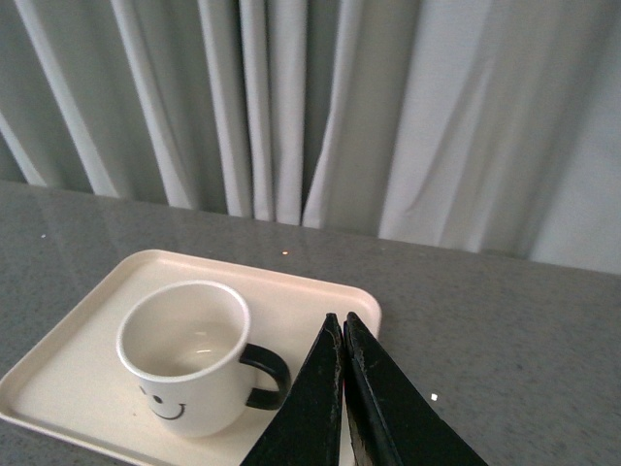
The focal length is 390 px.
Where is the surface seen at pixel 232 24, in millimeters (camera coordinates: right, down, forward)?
(-87, -235, 423)

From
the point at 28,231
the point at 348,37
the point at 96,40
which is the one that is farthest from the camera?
the point at 28,231

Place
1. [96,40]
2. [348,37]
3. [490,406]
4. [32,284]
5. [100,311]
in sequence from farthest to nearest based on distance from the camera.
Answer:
[96,40] → [32,284] → [100,311] → [348,37] → [490,406]

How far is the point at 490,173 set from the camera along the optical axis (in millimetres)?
429

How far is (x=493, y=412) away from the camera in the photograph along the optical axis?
32.0 cm

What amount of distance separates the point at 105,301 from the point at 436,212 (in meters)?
0.398

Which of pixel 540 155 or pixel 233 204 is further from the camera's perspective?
pixel 233 204

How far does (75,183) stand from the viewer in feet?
2.196

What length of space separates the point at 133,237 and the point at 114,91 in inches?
8.18

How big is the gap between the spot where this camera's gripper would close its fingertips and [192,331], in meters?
0.269

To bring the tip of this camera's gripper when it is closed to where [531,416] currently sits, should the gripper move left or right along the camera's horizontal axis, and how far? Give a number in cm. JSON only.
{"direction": "right", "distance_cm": 17.5}

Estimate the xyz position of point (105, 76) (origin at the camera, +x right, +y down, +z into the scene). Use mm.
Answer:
(-284, -223, 528)

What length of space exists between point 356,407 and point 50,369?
38.0cm

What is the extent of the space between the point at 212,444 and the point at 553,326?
0.350 metres

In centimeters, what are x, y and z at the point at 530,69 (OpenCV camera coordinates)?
(20.4, -15.6, 35.5)

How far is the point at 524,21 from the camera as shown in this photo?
1.066 feet

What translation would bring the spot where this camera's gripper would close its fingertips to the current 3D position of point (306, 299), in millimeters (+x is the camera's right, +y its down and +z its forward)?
(-13, 46, 332)

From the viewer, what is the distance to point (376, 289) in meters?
0.448

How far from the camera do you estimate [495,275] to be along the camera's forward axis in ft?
1.539

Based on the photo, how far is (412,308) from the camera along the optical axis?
422 mm

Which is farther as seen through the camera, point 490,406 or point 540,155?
point 540,155

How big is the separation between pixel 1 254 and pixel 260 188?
35.2 cm

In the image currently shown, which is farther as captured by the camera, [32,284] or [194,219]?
[194,219]

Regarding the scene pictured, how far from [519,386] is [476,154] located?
0.757ft

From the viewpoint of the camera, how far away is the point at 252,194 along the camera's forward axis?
0.566 metres

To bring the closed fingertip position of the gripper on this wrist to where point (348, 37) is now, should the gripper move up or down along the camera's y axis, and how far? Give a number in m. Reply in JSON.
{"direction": "up", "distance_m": 0.215}

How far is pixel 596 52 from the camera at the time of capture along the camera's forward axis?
1.170ft
